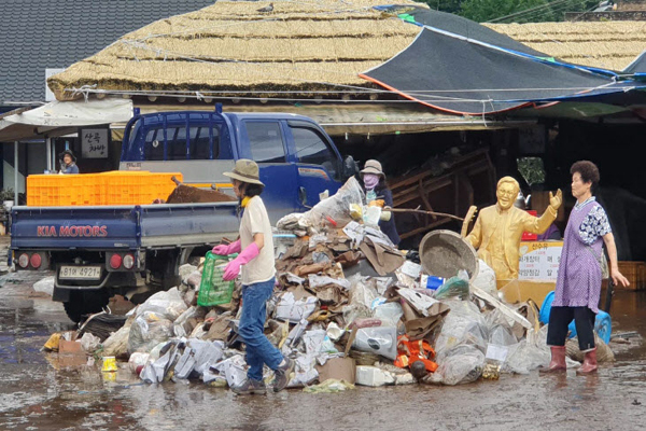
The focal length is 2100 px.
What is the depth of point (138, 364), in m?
17.875
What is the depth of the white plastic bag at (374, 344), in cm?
1654.7
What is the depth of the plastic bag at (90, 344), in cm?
1995.3
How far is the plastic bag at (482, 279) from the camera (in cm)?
1956.2
